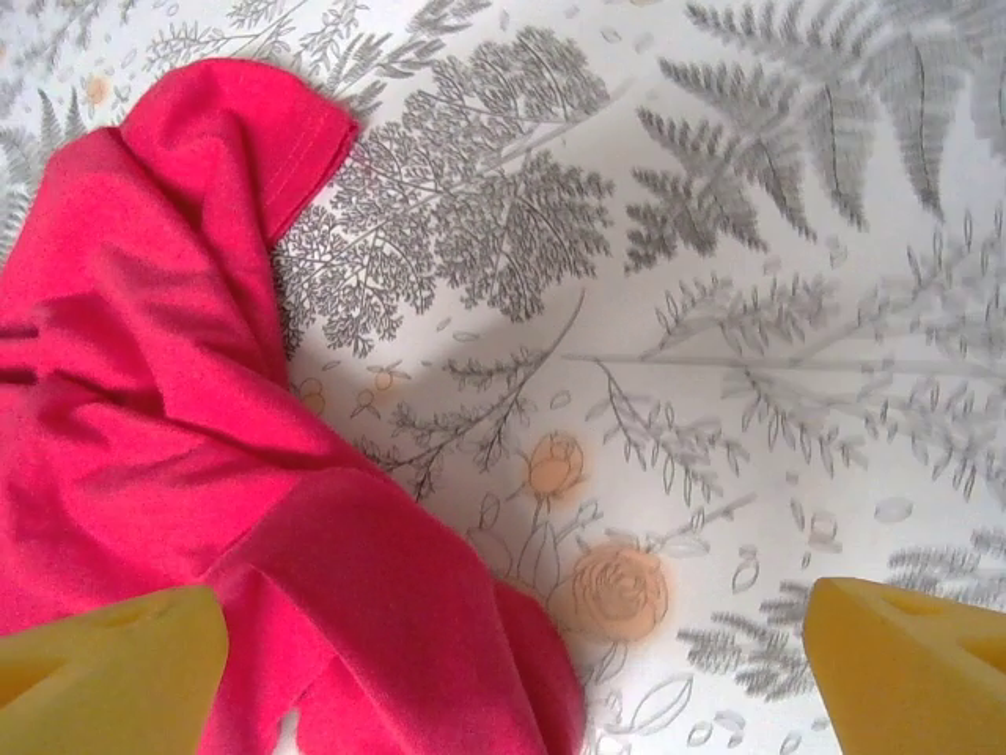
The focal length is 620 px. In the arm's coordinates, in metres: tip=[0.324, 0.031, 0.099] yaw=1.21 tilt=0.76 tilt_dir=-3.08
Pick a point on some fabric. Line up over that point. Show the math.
Fabric: pixel (165, 463)
Going straight down, the gripper lands at: (623, 570)
Offset right in the image ≈ -0.150 m
Offset up in the image ≈ 0.035 m
Image right, in the arm's axes = (cos(yaw), sin(yaw)) = (cos(1.21), sin(1.21)) = (0.353, 0.936)
Image up, in the arm's axes = (-sin(yaw), cos(yaw)) = (-0.936, 0.353)
Move = offset right × image right + offset up × image up = -0.150 × (0.353, 0.936) + 0.035 × (-0.936, 0.353) = (-0.086, -0.128) m
Target = tip + move = (0.324, 0.031) + (-0.086, -0.128) = (0.238, -0.097) m
Length of the move = √((-0.086)² + (-0.128)²) = 0.154 m
Lined up before moving (within 0.02 m)? 0.154 ≥ 0.02, so no
